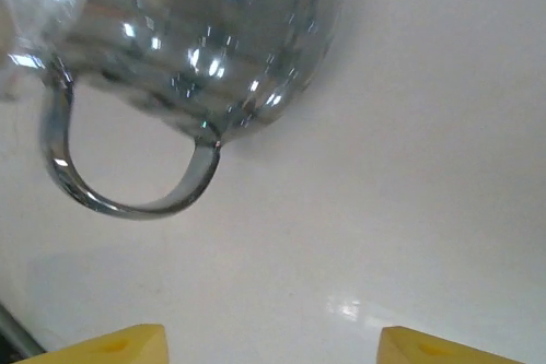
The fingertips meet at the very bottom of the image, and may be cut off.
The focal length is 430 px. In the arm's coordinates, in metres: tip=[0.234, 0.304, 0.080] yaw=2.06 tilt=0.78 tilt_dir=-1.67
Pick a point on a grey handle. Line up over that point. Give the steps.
Grey handle: at (58, 79)
Going straight down, the gripper lands at: (402, 281)
Offset right in the picture ≈ -0.061 m
Offset up in the picture ≈ 0.063 m
Picture right, in the arm's axes = (cos(yaw), sin(yaw)) = (cos(2.06), sin(2.06)) = (-0.470, 0.883)
Picture up, in the arm's axes = (-sin(yaw), cos(yaw)) = (-0.883, -0.470)
Move = offset right · picture right + offset up · picture up = -0.061 · (-0.470, 0.883) + 0.063 · (-0.883, -0.470) = (-0.027, -0.083) m
Target = tip + move = (0.234, 0.304) + (-0.027, -0.083) = (0.207, 0.221) m
Distance to move = √((-0.027)² + (-0.083)²) = 0.087 m
Lined up already (within 0.02 m)? 0.087 ≥ 0.02, so no
